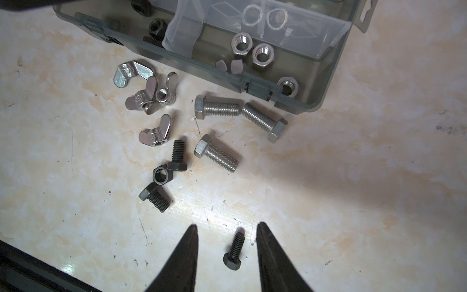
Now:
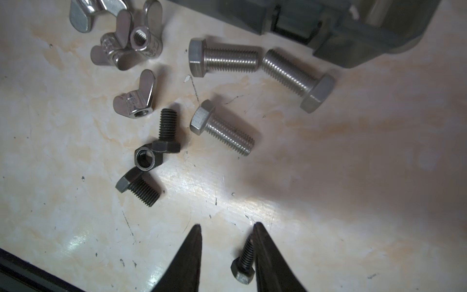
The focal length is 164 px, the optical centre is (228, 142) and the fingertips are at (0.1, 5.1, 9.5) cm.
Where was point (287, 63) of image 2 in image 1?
[257, 111]
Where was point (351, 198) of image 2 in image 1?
[307, 202]
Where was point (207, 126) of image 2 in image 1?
[206, 152]
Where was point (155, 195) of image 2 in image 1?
[166, 204]
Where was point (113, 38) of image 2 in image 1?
[144, 93]
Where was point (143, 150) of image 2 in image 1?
[159, 169]
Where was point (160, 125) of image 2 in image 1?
[172, 151]
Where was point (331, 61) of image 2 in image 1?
[285, 110]
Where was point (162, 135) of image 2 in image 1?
[174, 158]
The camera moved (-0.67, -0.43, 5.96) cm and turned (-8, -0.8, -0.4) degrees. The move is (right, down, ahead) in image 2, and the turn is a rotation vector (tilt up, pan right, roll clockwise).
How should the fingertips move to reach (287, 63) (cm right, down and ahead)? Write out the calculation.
Match in image 1: (257, 111)
Lens distortion: small
Without the rotation = (257, 111) rotated by (8, 0.8, 0.4) degrees = (261, 87)
Parallax in x = 261 - 287 = -26 px
Pixels from centre = 261 - 228 = 33 px
Depth = (focal length × move right - pixels from centre × move ahead) / parallax = (164 × (-0.67) - 33 × 5.96) / (-26) = (-109.88 - 196.68) / (-26) = -306.56 / (-26) = 11.8 cm
Right of the camera ≈ 4.3 cm
Down from the camera ≈ -5.3 cm
Offset = (right, down, depth) - fingertips = (4.3, -5.3, 11.8) - (0.1, 5.1, 9.5) = (4.2, -10.4, 2.3) cm
Is that point where the fingertips would close? no
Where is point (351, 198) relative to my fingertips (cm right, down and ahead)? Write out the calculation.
Match in image 1: (307, 202)
Lens distortion: small
Without the rotation = (307, 202) rotated by (8, 0.8, 0.4) degrees = (306, 178)
Parallax in x = 306 - 351 = -45 px
Pixels from centre = 306 - 228 = 78 px
Depth = (focal length × move right - pixels from centre × move ahead) / parallax = (164 × (-0.67) - 78 × 5.96) / (-45) = (-109.88 - 464.88) / (-45) = -574.76 / (-45) = 12.8 cm
Right of the camera ≈ 9.6 cm
Down from the camera ≈ 4.1 cm
Offset = (right, down, depth) - fingertips = (9.6, 4.1, 12.8) - (0.1, 5.1, 9.5) = (9.5, -1.0, 3.3) cm
Is that point where the fingertips would close? no
